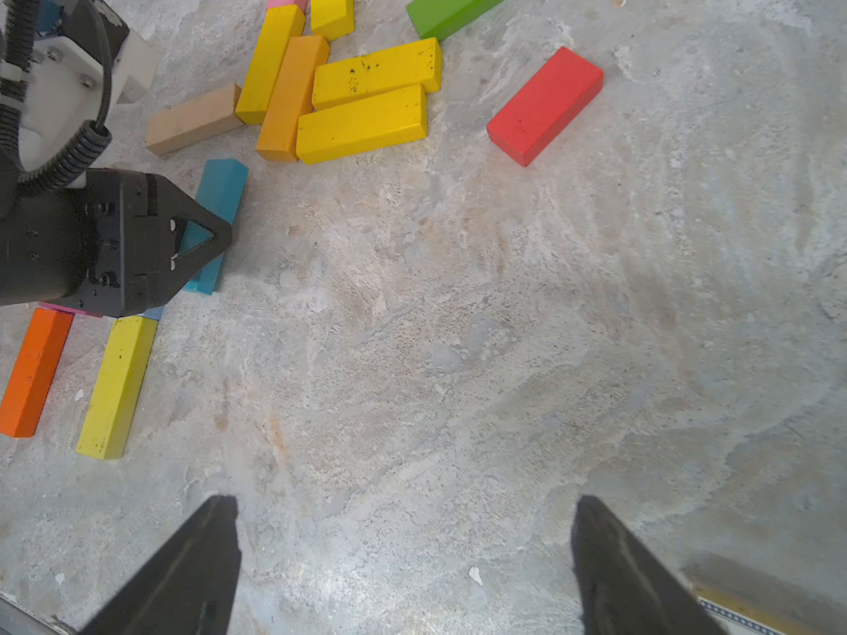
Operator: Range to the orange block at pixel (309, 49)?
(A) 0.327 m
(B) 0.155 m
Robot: A
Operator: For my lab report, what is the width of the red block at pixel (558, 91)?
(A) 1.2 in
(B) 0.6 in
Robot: A
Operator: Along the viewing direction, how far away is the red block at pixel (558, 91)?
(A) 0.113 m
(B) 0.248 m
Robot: B
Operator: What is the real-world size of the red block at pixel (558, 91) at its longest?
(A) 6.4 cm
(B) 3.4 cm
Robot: A
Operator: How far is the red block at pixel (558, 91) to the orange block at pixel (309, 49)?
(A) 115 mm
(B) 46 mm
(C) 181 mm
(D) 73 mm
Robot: C
